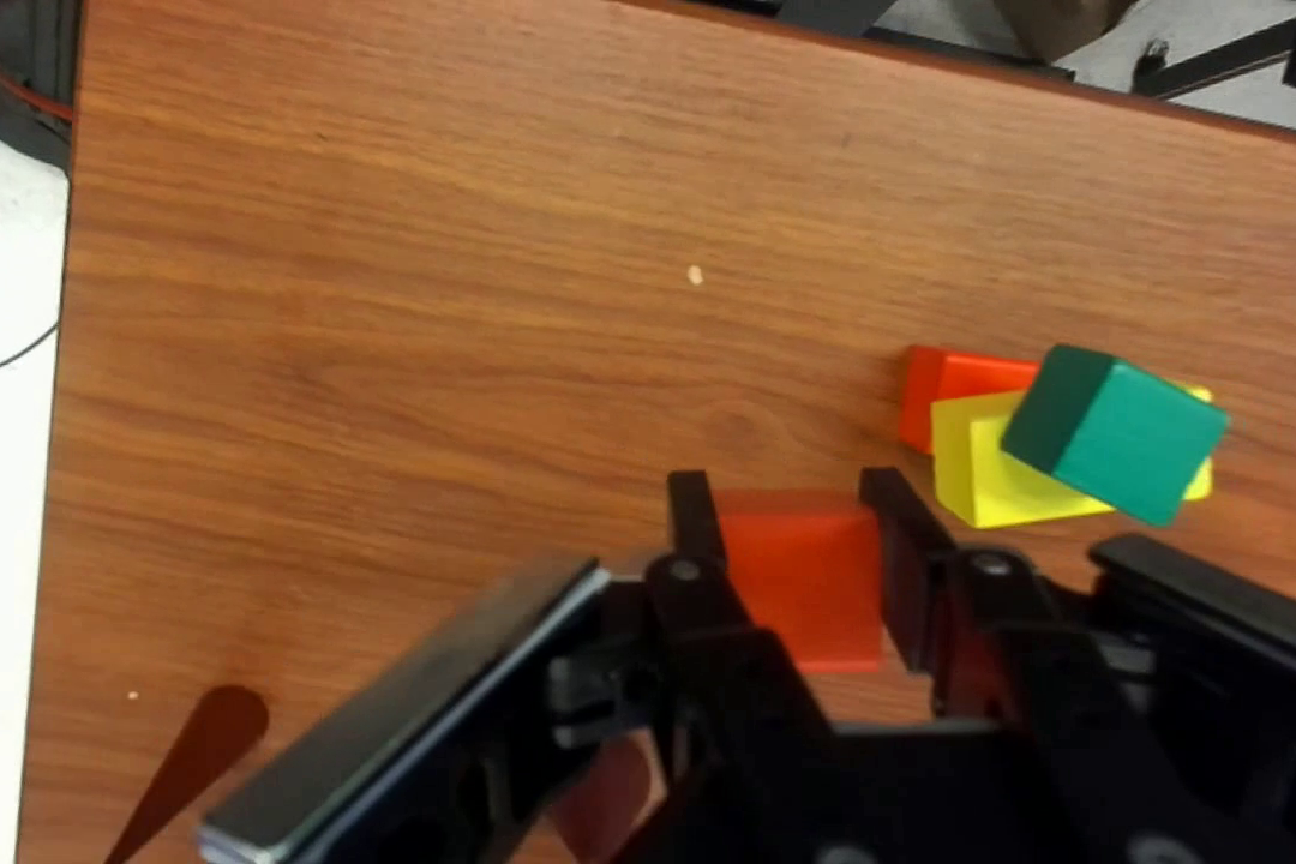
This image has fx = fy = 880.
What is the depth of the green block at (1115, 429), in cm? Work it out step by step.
Physical size ≈ 2.8 cm
Endpoints: (1083, 494), (1145, 370)
Size in pixels = sqrt((1145 - 1083)^2 + (494 - 370)^2) = 139 px
Distance = focal length * physical size / size in pixels = 880 * 2.8 / 139 = 17.7 cm
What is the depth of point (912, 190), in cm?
27.4
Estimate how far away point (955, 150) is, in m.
0.272
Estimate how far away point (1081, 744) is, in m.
0.085
